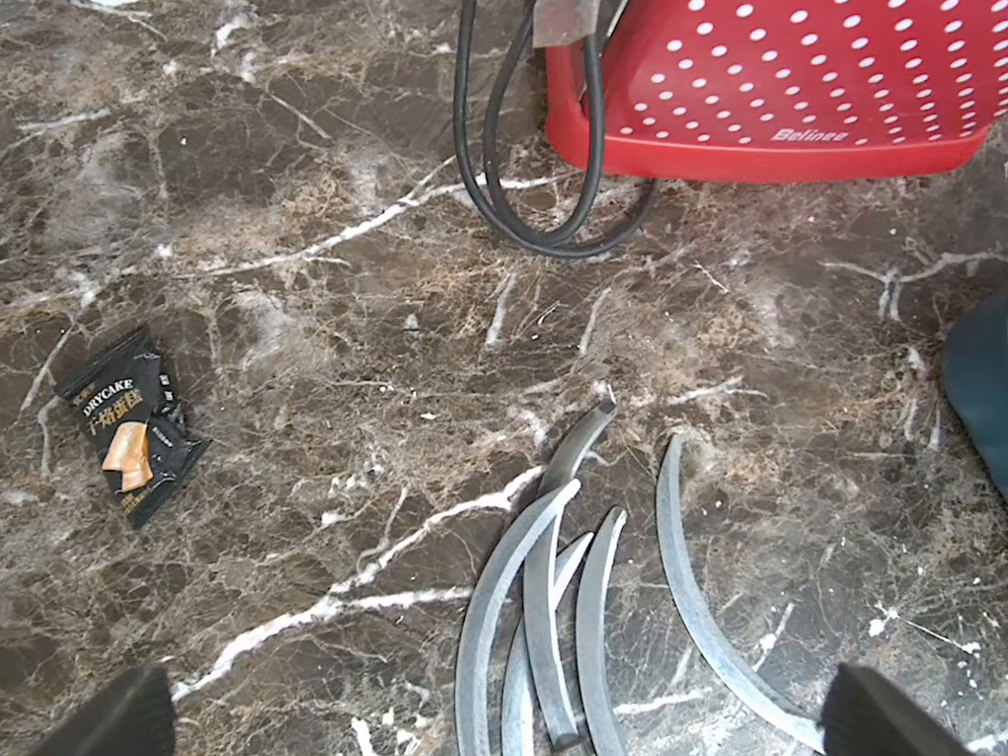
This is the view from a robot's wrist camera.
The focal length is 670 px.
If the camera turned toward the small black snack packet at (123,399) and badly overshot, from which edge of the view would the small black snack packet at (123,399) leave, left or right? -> Right
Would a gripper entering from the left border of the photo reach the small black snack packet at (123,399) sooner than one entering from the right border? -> Yes
